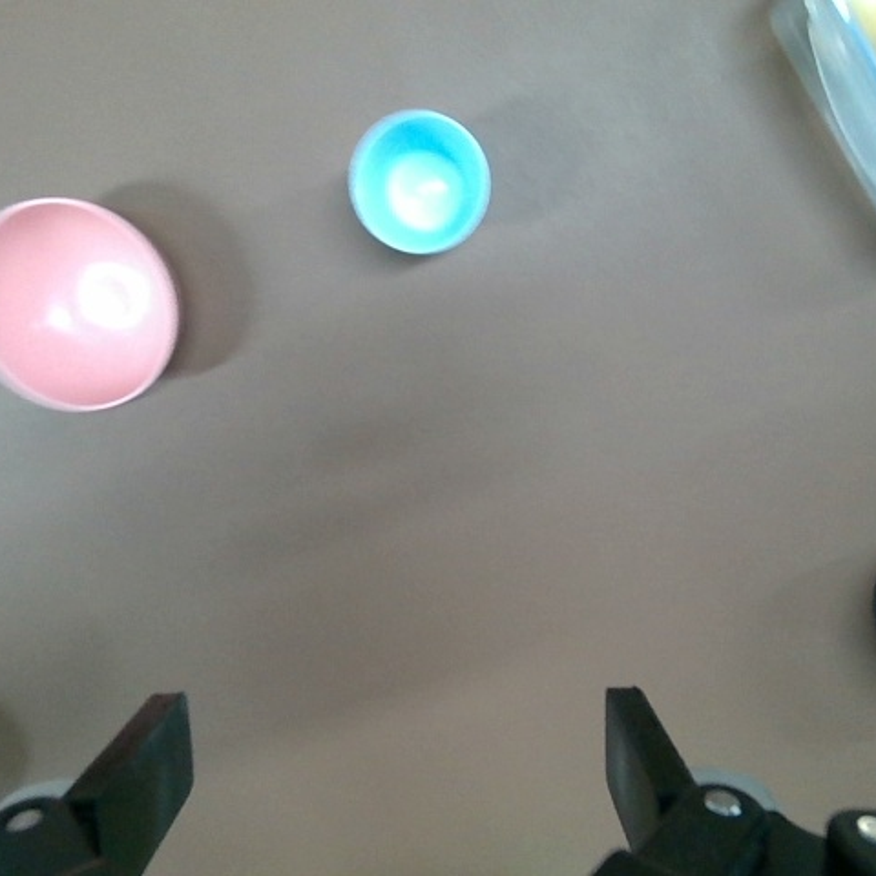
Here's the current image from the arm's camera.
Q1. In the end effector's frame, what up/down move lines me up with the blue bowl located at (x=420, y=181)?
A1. up 0.195 meters

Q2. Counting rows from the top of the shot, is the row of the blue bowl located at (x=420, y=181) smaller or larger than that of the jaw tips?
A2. smaller

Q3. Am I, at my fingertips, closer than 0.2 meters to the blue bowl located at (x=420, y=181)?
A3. nope

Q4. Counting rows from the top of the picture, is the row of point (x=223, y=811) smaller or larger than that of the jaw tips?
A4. larger

